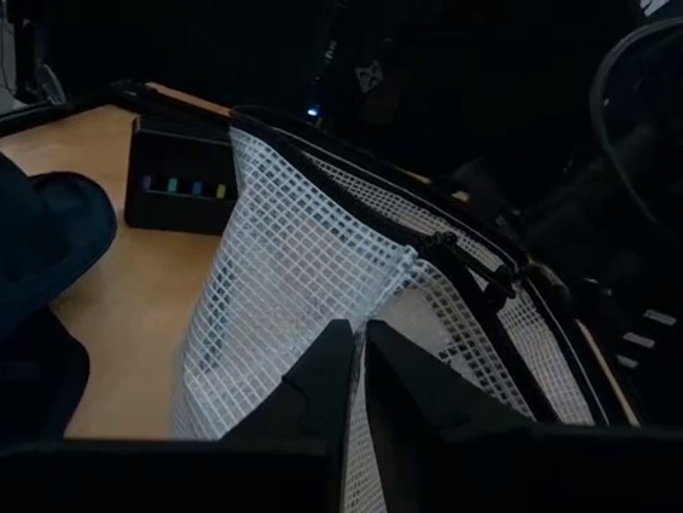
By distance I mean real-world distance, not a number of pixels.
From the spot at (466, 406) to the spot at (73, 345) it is 30.2 centimeters.
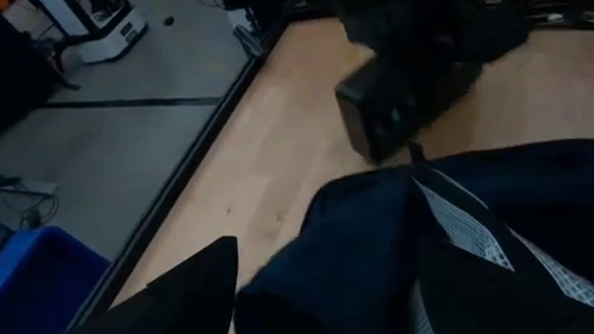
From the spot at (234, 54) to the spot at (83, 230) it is 147.6 centimeters.
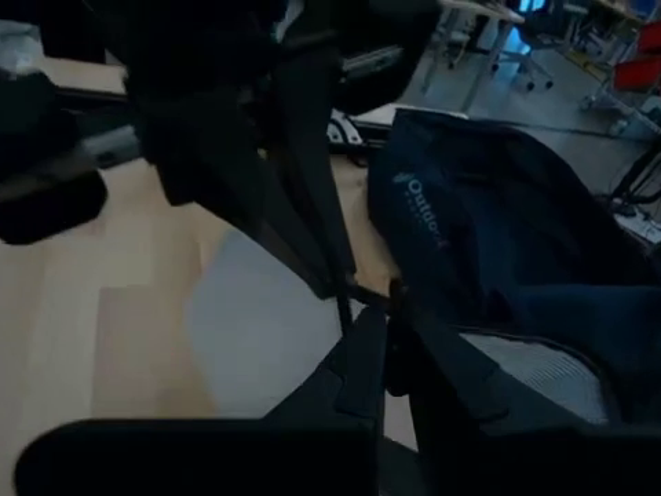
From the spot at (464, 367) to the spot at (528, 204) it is 60.8 centimeters.
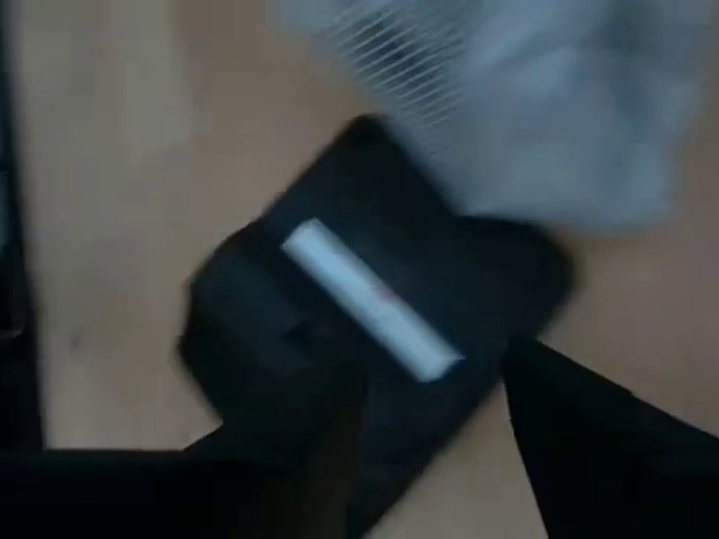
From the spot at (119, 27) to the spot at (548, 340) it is 28.7 centimeters.
